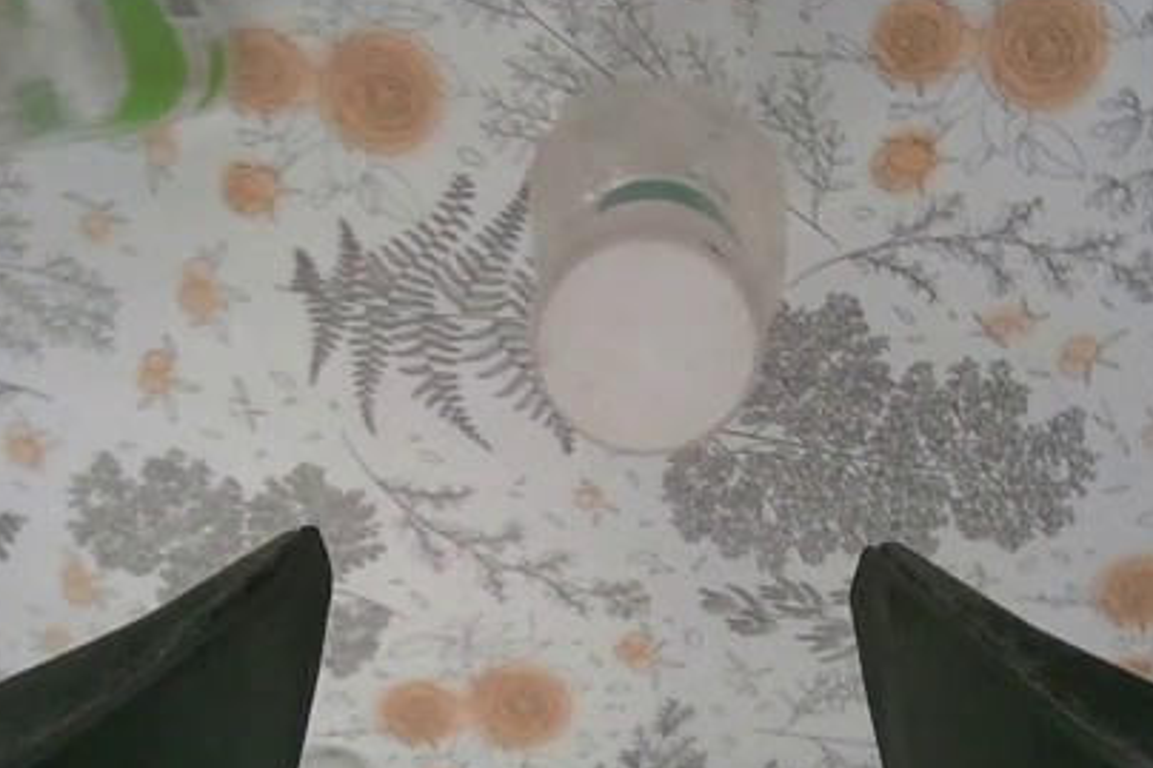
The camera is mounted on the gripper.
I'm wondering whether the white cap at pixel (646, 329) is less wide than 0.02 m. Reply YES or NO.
NO
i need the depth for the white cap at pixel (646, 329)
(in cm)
18.5 cm
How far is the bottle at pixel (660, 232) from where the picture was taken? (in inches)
7.1 in
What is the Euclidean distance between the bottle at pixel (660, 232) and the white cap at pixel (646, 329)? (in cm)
1.6 cm
